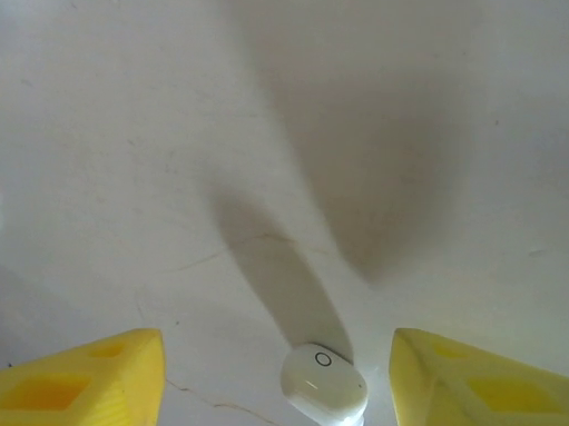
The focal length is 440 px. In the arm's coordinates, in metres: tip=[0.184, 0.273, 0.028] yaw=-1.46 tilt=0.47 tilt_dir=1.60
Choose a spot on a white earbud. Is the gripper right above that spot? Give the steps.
White earbud: pixel (324, 384)
Where the gripper would land: (308, 306)
Gap right in the picture ~ 0.007 m
Gap up in the picture ~ -0.016 m
Picture right, in the arm's axes = (cos(yaw), sin(yaw)) = (cos(-1.46), sin(-1.46)) = (0.111, -0.994)
Picture up, in the arm's axes = (-sin(yaw), cos(yaw)) = (0.994, 0.111)
Move = gap right * picture right + gap up * picture up = 0.007 * (0.111, -0.994) + (-0.016) * (0.994, 0.111) = (-0.015, -0.009) m
Target = tip + move = (0.184, 0.273) + (-0.015, -0.009) = (0.169, 0.264) m
Distance to move = sqrt((-0.015)**2 + (-0.009)**2) = 0.017 m
Lined up (within 0.02 m)? 0.017 < 0.02, so yes
